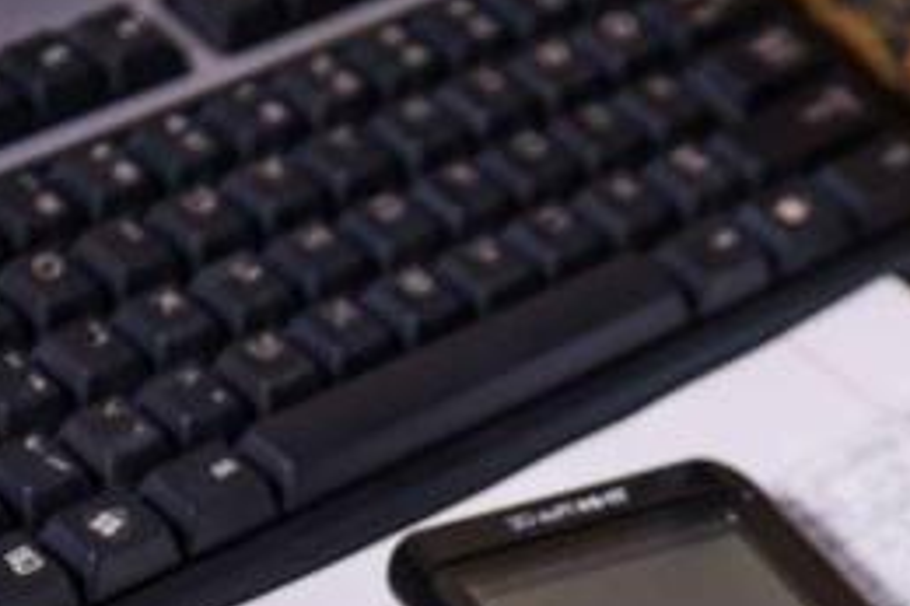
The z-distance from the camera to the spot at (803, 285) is 41 inches.
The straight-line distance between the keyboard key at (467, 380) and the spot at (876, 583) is 4 inches.
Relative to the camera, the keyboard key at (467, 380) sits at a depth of 39 inches.
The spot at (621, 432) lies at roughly 40 inches from the camera.
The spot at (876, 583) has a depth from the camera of 39 inches.
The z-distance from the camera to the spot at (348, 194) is 40 inches.
